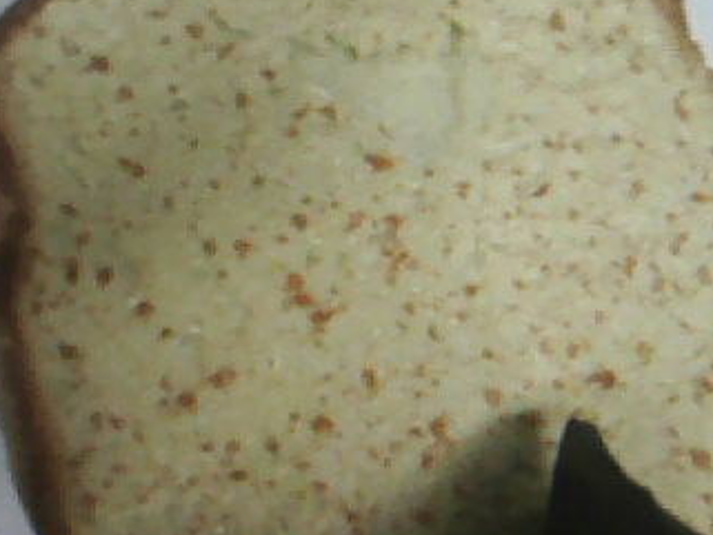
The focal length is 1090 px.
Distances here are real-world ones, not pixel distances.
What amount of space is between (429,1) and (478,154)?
21mm

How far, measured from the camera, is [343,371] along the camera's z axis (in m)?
0.128

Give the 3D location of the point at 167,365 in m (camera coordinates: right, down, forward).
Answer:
(-0.022, 0.011, 0.124)

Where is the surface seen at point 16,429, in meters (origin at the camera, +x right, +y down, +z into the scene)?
(-0.039, 0.019, 0.123)

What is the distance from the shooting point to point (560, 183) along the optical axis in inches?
5.57

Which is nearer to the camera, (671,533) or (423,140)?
(671,533)

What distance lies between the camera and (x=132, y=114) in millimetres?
129

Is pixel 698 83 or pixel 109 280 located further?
pixel 698 83

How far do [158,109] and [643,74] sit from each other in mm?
64

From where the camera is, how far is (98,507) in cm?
12.0

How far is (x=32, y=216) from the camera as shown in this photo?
0.125 meters

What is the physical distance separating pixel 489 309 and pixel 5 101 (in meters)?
0.064

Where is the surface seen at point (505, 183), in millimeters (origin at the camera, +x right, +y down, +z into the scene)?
(18, -11, 139)

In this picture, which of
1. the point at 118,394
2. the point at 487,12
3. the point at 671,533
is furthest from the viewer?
the point at 487,12

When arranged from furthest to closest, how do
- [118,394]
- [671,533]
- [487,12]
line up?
[487,12] → [118,394] → [671,533]

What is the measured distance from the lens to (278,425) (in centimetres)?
12.5

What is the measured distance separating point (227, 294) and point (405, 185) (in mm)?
26

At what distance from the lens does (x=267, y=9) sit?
0.445 feet

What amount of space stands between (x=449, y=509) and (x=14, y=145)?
0.221ft

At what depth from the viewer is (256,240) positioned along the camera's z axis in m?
0.129

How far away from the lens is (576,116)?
14.4cm

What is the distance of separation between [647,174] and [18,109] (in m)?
0.080
